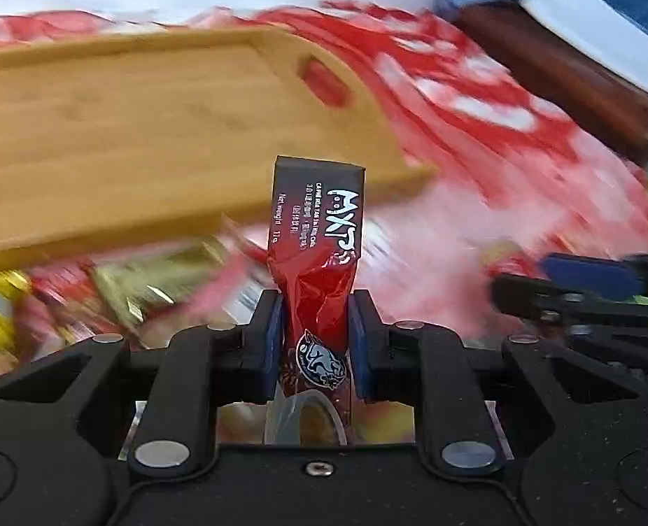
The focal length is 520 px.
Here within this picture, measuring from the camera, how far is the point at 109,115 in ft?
1.163

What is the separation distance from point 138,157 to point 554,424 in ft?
1.034

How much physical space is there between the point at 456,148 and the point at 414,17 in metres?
0.443

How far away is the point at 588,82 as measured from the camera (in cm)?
56.4

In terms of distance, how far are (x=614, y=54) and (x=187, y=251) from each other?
672mm

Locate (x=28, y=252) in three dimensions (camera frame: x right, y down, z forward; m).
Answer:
(-0.153, -0.001, 0.242)

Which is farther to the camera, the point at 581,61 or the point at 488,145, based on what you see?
the point at 581,61

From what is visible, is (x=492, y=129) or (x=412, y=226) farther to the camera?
(x=492, y=129)

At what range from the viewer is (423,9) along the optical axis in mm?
802

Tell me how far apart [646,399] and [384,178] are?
0.267 m

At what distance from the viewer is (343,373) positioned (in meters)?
0.140

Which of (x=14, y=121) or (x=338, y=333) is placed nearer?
(x=338, y=333)

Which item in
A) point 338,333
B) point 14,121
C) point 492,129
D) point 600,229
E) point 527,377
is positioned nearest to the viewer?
point 527,377

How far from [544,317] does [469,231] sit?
0.476ft

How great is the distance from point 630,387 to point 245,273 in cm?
20.3

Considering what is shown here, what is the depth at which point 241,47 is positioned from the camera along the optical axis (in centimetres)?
47.2

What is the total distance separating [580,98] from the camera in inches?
22.18

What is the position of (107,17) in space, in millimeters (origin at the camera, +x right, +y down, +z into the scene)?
(-259, -283, 530)

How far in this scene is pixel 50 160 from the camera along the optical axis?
1.010 ft

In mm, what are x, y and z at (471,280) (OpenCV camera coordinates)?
(90, 12, 314)

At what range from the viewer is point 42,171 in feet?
0.983

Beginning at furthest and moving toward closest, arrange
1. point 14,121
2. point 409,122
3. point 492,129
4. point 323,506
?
point 492,129 > point 409,122 > point 14,121 > point 323,506

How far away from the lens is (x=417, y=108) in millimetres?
443
